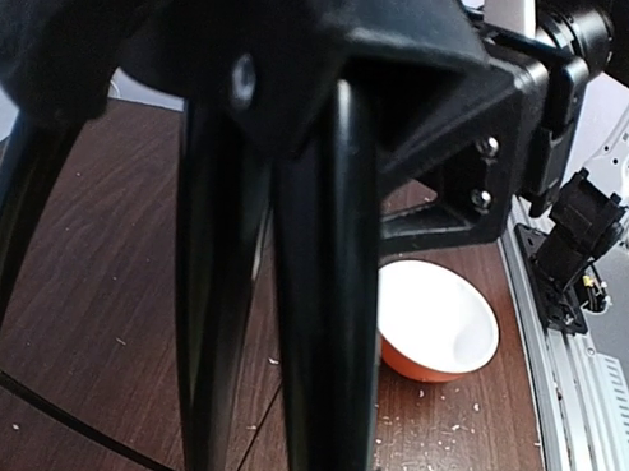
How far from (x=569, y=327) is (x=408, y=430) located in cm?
25.9

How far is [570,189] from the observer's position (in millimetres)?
429

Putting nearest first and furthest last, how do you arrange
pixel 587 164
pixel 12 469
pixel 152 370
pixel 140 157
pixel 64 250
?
1. pixel 12 469
2. pixel 152 370
3. pixel 64 250
4. pixel 587 164
5. pixel 140 157

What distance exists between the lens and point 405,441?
0.295 metres

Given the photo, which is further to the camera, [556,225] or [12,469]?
[556,225]

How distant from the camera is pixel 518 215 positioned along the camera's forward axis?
60.2cm

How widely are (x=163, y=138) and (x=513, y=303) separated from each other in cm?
49.5

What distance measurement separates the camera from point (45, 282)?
33.1 cm

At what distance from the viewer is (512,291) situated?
469mm

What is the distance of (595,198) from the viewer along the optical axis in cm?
40.5

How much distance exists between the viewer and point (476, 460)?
0.290 m

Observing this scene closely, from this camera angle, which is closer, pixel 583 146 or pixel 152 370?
pixel 152 370

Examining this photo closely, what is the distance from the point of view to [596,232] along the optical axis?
0.409 meters

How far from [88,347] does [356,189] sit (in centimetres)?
31.9

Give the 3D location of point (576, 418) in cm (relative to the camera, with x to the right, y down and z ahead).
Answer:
(25.6, 17.3, 33.8)

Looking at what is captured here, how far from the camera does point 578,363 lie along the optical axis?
395 mm

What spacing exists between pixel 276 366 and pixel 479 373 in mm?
189

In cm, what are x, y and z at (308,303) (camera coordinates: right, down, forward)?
(-0.1, 0.8, 5.1)

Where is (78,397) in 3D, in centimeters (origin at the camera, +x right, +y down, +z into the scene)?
(-17.2, 11.3, 26.2)

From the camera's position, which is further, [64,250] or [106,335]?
[64,250]

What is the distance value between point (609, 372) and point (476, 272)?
7.96 inches

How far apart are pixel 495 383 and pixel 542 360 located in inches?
3.12

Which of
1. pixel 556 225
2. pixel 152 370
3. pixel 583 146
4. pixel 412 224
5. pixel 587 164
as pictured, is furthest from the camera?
pixel 583 146
